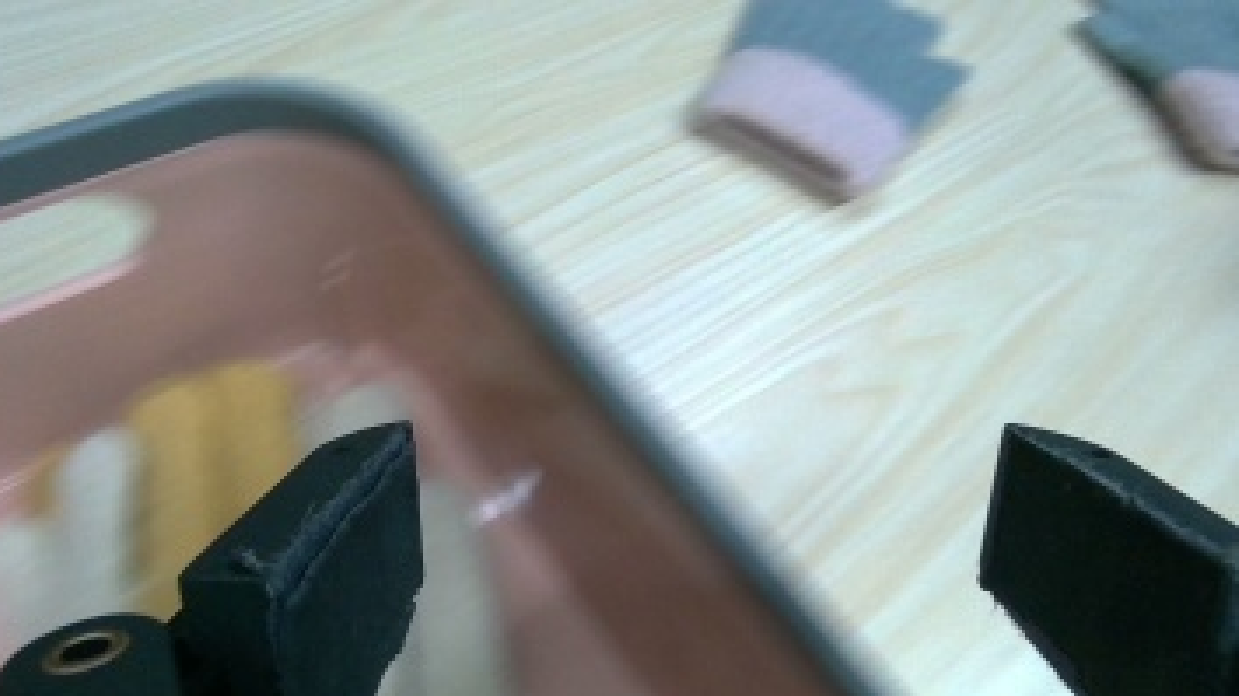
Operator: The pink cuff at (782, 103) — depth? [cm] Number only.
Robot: 30.8
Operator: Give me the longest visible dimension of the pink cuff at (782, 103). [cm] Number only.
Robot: 8.0
